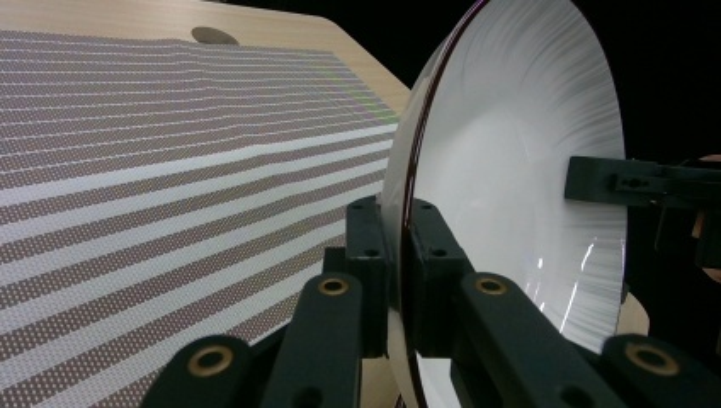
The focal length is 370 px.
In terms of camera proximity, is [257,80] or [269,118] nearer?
[269,118]

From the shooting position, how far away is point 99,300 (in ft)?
0.59

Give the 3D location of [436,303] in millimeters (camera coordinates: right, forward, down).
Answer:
(16, 77, 21)

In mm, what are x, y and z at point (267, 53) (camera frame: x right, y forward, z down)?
(-107, 422, -173)

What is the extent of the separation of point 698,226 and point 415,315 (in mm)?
212

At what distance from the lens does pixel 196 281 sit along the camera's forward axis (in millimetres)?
207

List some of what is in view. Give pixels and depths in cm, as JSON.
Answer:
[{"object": "plate", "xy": [510, 153], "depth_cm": 18.3}]

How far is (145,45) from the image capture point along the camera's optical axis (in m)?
0.33

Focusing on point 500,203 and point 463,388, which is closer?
point 463,388

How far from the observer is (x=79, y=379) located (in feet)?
0.51

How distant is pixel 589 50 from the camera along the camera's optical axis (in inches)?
6.89

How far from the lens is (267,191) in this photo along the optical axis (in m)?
0.28

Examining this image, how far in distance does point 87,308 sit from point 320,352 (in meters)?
0.17

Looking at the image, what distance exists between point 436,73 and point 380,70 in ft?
1.55

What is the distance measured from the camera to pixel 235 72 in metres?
0.37

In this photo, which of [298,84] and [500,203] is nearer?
[500,203]

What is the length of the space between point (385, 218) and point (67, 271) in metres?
0.17

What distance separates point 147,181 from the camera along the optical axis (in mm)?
236
